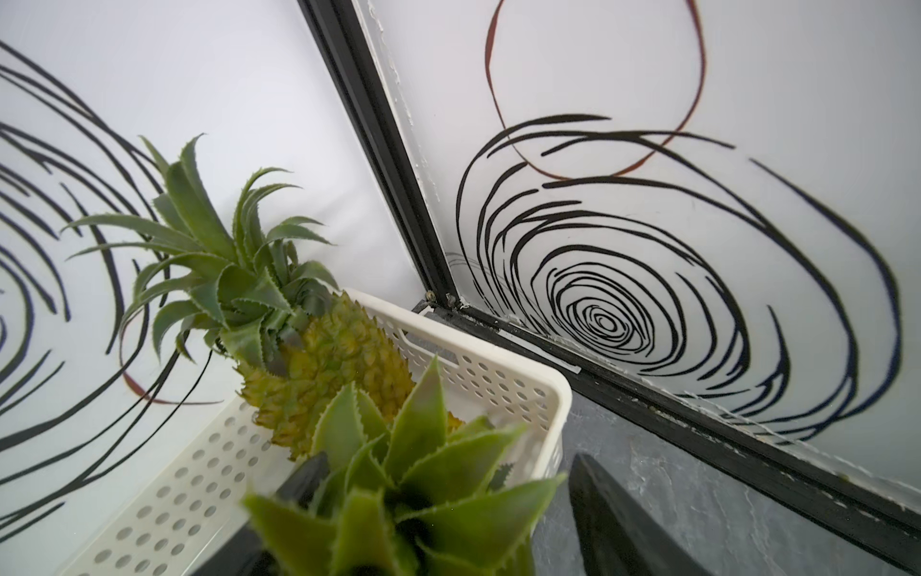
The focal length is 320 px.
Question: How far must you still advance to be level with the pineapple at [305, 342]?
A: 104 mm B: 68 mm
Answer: A

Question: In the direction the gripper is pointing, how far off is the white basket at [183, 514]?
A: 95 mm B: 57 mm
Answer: A

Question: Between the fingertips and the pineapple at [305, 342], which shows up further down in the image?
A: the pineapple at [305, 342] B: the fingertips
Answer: B

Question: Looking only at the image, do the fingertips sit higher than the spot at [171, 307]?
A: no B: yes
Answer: A

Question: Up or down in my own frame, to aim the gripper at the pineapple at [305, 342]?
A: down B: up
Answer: A

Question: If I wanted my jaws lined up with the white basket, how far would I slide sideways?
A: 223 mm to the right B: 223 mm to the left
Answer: B

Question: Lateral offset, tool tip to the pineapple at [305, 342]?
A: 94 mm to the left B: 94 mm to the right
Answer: A

